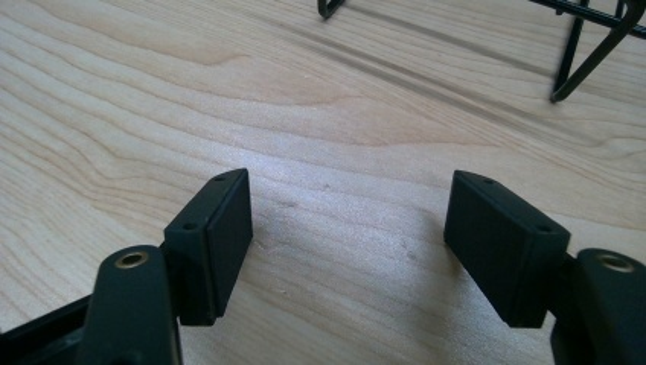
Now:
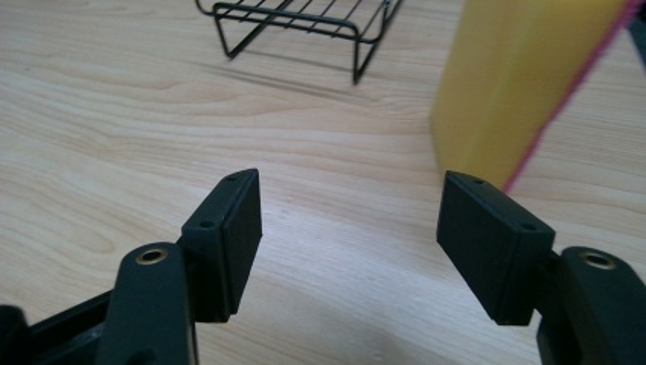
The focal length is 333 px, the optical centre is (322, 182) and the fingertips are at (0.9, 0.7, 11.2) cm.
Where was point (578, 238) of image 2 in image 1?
out of view
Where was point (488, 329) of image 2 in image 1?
out of view
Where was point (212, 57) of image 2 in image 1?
[294, 10]
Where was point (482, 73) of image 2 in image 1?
out of view
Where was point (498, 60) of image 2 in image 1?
out of view
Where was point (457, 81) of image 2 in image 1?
out of view
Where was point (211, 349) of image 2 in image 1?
out of view
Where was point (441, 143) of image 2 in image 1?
out of view
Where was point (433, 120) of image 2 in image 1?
out of view
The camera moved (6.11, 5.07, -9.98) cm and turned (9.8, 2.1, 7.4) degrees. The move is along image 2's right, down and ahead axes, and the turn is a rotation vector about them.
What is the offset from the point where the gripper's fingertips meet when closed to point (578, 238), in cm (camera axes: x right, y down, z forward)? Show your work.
Same point in image 1: out of view, so can't triangulate
Depth by eye ≈ 16.0 cm
Right of the camera ≈ 12.5 cm
Down from the camera ≈ 2.7 cm
Offset = (right, down, depth) − fingertips = (12.5, 2.7, 16.0) − (0.9, 0.7, 11.2) = (11.6, 2.0, 4.8) cm
Between the fingers? no
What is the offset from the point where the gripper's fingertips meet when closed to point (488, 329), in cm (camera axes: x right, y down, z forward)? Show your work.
Same point in image 1: out of view, so can't triangulate
Depth by eye ≈ 13.7 cm
Right of the camera = (x − centre x) × depth / focal length = (488 − 322) × 13.7 / 333 = 6.8 cm
Down from the camera = (y − centre y) × depth / focal length = (329 − 182) × 13.7 / 333 = 6.0 cm
Offset = (right, down, depth) − fingertips = (6.8, 6.0, 13.7) − (0.9, 0.7, 11.2) = (5.9, 5.3, 2.5) cm
Between the fingers? no
